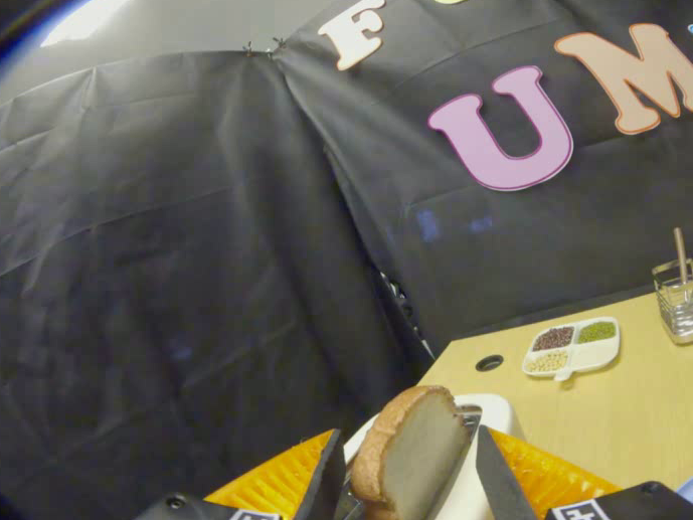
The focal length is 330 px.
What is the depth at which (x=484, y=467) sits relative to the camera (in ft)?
0.330

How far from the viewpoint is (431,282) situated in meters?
0.891

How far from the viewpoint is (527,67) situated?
586 millimetres

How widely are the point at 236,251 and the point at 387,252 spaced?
427mm

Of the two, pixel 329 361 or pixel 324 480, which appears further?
pixel 329 361

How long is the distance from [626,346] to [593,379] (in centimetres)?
9.6

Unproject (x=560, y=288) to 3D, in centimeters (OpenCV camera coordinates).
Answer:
(51.2, 6.5, 67.3)

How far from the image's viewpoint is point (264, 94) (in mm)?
950

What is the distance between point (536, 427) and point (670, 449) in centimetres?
19.4

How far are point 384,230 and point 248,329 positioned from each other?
476 mm

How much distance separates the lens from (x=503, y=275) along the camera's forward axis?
76.2 centimetres

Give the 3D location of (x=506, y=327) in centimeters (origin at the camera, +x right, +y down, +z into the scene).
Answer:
(42.1, 20.0, 78.3)

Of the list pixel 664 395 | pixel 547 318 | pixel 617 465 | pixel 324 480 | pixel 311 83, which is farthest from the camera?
pixel 311 83

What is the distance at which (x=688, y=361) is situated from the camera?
0.231 metres

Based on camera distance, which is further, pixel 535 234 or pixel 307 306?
pixel 307 306

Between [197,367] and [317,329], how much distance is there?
0.324 m

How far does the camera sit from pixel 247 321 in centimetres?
69.5

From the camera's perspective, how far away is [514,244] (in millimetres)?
729

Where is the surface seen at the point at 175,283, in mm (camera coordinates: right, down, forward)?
(-366, 42, 635)

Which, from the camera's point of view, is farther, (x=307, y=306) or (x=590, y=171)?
(x=307, y=306)

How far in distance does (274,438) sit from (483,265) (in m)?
0.694

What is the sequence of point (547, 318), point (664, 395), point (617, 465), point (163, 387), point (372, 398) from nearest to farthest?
point (617, 465) < point (664, 395) < point (163, 387) < point (547, 318) < point (372, 398)

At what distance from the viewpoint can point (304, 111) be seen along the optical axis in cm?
101.9
